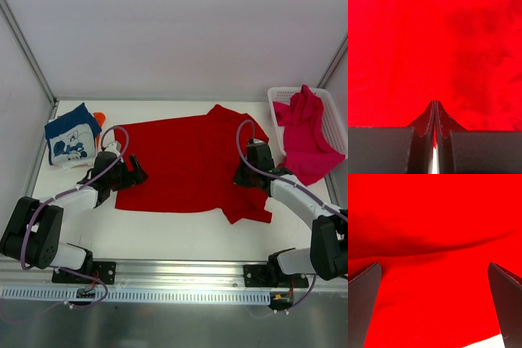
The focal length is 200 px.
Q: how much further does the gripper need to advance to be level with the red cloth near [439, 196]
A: 0.073 m.
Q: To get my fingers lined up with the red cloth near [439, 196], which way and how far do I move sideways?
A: Right: 0.006 m.
